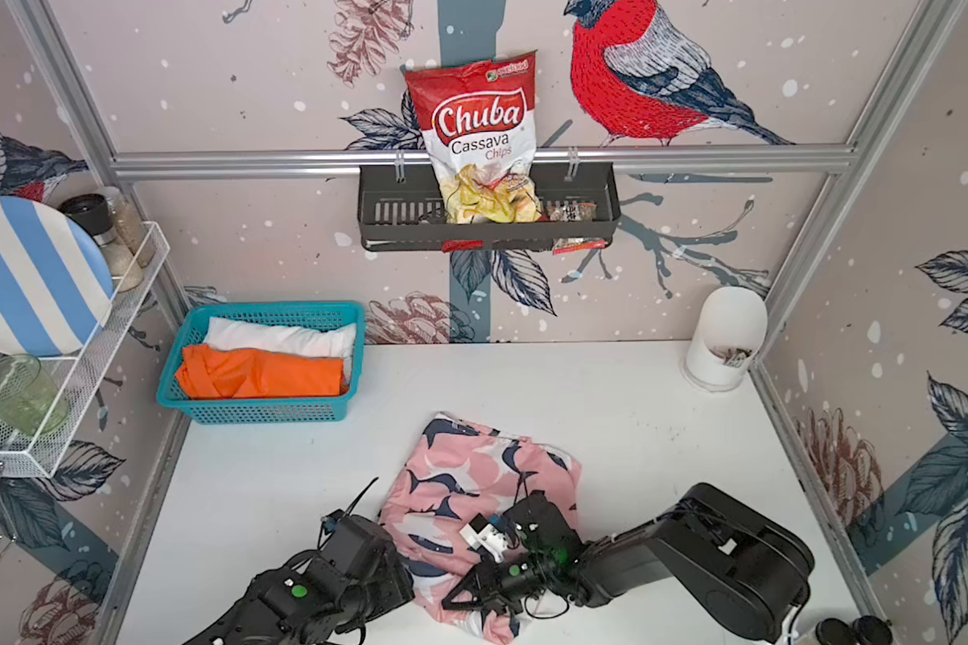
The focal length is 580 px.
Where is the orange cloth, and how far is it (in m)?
(203, 371), 1.081 m
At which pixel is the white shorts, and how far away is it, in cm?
(338, 344), 113.9 cm
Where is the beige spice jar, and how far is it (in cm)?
(128, 223), 86.5 cm
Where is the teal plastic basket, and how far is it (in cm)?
(279, 362), 111.8 cm
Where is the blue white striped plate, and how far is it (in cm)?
(22, 277), 74.3 cm
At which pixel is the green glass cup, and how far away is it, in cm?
(15, 387), 72.0 cm
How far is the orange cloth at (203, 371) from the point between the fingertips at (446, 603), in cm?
60.9
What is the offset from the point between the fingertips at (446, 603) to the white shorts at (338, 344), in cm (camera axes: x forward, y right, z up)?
26.3, -21.1, 41.1
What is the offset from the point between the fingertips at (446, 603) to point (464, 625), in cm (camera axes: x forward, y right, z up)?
-3.8, 2.7, -1.7
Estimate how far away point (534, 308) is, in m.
1.24
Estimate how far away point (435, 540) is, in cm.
94.1
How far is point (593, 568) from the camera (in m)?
0.70
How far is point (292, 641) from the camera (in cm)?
56.4
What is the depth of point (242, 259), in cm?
111.4
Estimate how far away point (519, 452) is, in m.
1.05
